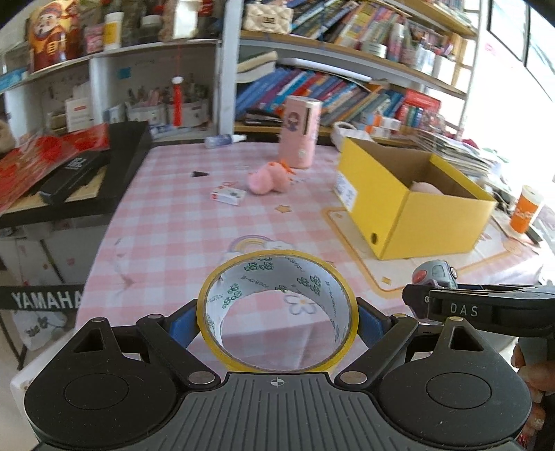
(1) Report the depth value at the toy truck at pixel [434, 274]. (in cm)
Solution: 19.6cm or so.
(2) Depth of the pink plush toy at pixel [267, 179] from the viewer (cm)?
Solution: The depth is 45.7cm.
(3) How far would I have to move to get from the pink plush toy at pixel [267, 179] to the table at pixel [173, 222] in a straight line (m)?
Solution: The distance is about 0.181m.
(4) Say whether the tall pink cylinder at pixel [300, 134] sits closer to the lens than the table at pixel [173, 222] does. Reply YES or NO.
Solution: NO
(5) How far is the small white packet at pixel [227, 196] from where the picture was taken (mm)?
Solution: Roughly 432mm from the viewpoint.
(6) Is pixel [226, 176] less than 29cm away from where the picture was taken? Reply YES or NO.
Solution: NO
